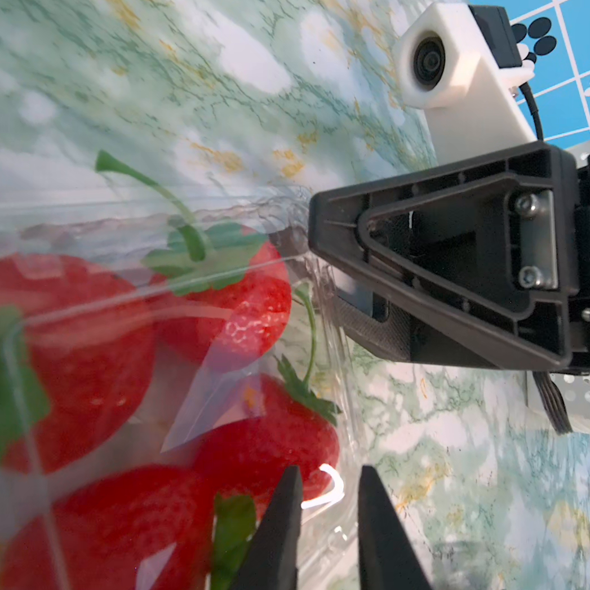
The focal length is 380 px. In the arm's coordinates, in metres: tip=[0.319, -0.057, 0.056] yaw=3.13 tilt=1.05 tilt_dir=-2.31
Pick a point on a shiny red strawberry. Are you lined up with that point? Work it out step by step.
Shiny red strawberry: at (91, 347)
Where the gripper would land if lowered vertically: (256, 471)
Offset right in the image ~ -0.046 m
Offset up in the image ~ 0.031 m
Image right, in the arm's axes = (cos(yaw), sin(yaw)) = (cos(3.13), sin(3.13)) = (-1.000, 0.012)
Image up, in the arm's axes = (-sin(yaw), cos(yaw)) = (-0.012, -1.000)
Move = offset right * image right + offset up * image up = -0.046 * (-1.000, 0.012) + 0.031 * (-0.012, -1.000) = (0.046, -0.032) m
Target = tip + move = (0.319, -0.057) + (0.046, -0.032) = (0.365, -0.089) m
Distance to move = sqrt(0.046**2 + (-0.032)**2) = 0.056 m
Lined up (within 0.02 m)? 0.056 >= 0.02, so no
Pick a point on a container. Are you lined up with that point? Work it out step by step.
Container: at (49, 402)
Where the gripper would land if lowered vertically: (256, 471)
Offset right in the image ~ -0.051 m
Offset up in the image ~ 0.020 m
Image right, in the arm's axes = (cos(yaw), sin(yaw)) = (cos(3.13), sin(3.13)) = (-1.000, 0.012)
Image up, in the arm's axes = (-sin(yaw), cos(yaw)) = (-0.012, -1.000)
Move = offset right * image right + offset up * image up = -0.051 * (-1.000, 0.012) + 0.020 * (-0.012, -1.000) = (0.051, -0.021) m
Target = tip + move = (0.319, -0.057) + (0.051, -0.021) = (0.370, -0.078) m
Distance to move = sqrt(0.051**2 + (-0.021)**2) = 0.055 m
Lined up (within 0.02 m)? 0.055 >= 0.02, so no
